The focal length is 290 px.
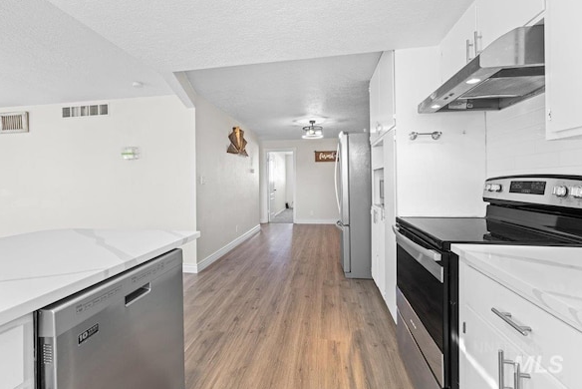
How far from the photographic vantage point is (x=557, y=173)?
1.47m

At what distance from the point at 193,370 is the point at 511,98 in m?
2.54

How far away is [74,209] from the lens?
13.5 ft

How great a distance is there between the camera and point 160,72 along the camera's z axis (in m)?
2.86

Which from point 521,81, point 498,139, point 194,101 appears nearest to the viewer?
point 521,81

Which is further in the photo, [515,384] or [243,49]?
[243,49]

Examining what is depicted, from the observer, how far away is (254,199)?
6800mm

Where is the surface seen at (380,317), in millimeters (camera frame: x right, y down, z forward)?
(751, 1040, 2513)

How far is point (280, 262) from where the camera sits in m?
4.28

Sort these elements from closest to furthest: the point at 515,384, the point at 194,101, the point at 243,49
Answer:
the point at 515,384 → the point at 243,49 → the point at 194,101

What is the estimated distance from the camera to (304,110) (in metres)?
4.85

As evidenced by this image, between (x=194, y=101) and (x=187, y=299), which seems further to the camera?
(x=194, y=101)

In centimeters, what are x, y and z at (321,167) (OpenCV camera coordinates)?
(82, -76, 805)

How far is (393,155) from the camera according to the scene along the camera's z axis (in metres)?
2.29

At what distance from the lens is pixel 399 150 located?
2219mm

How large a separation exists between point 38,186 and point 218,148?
2.65 meters

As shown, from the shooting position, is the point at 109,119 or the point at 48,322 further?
the point at 109,119

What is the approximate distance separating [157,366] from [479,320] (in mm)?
1220

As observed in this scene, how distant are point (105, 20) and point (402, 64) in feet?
7.00

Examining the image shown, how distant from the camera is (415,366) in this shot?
5.28 ft

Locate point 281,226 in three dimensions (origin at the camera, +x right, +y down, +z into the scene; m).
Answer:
(-0.26, 0.85, 7.68)

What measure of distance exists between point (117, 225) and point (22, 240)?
3.01 metres

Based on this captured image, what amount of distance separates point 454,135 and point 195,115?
3.02 metres
